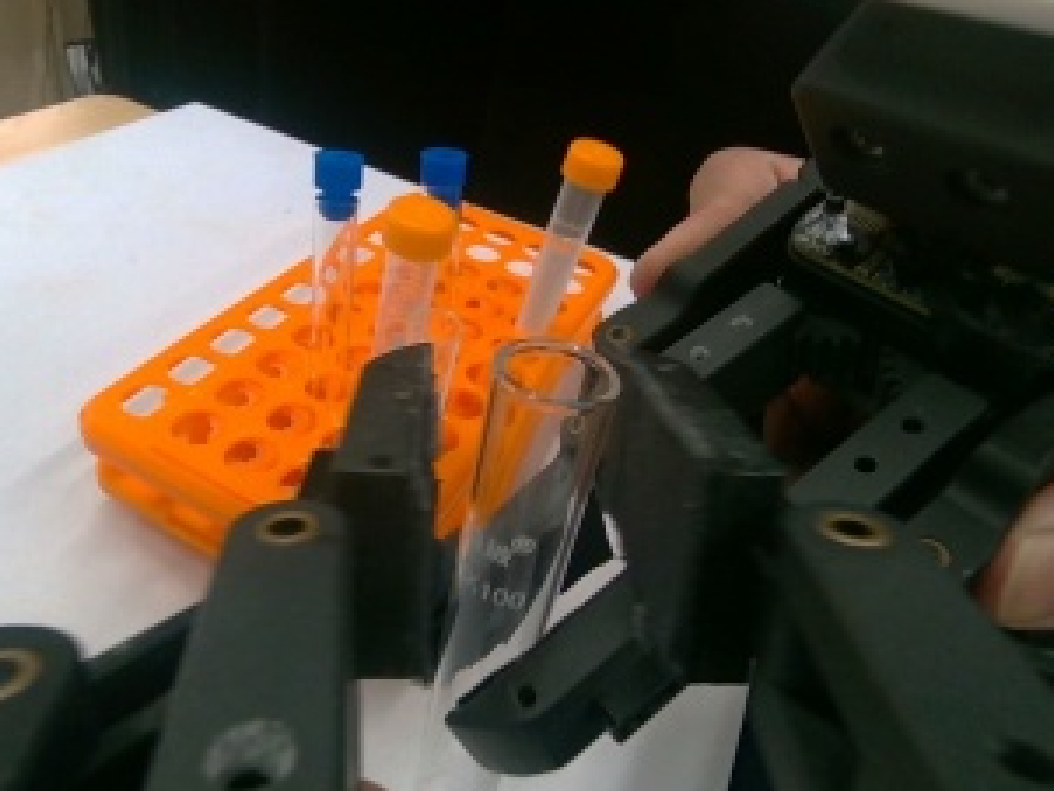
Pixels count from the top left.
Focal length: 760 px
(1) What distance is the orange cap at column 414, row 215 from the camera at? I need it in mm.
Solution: It's about 218 millimetres away.
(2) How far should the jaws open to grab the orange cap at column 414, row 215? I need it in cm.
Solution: Maybe 2.0 centimetres.
